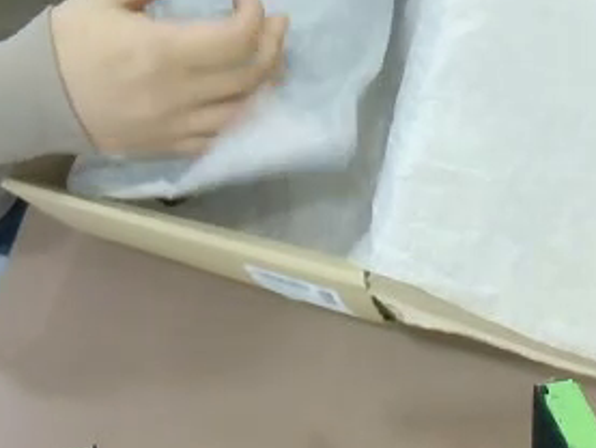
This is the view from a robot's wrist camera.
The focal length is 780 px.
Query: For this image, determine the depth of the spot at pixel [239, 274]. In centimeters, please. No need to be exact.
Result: 43
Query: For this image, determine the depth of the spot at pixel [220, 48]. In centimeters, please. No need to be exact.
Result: 36
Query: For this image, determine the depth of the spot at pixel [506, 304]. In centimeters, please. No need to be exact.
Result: 36
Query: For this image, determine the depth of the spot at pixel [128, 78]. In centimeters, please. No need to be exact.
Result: 36
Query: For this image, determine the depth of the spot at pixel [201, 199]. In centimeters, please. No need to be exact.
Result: 50
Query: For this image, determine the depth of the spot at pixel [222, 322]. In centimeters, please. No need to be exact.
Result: 49
